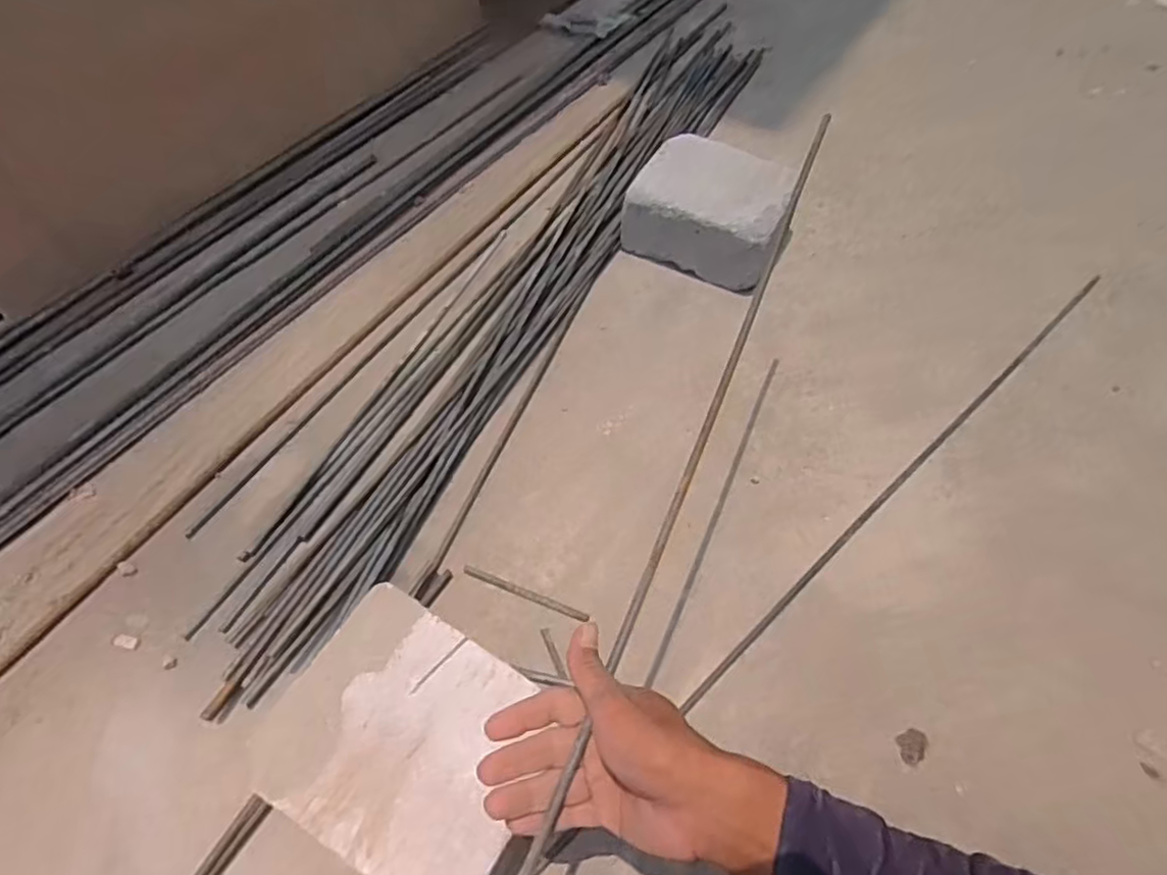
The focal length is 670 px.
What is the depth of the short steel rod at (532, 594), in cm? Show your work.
Edge pixels: (462, 568), (589, 619)
Actual size ≈ 13.1 cm
Size in pixels = sqrt((589 - 462)^2 + (619 - 568)^2) = 137 px
Distance = focal length * actual size / size in pixels = 670 * 13.1 / 137 = 64.1 cm
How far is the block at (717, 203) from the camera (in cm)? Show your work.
Edge pixels: (629, 185), (774, 239)
Actual size ≈ 21.0 cm
Size in pixels = sqrt((774 - 629)^2 + (239 - 185)^2) = 155 px
Distance = focal length * actual size / size in pixels = 670 * 21.0 / 155 = 90.8 cm
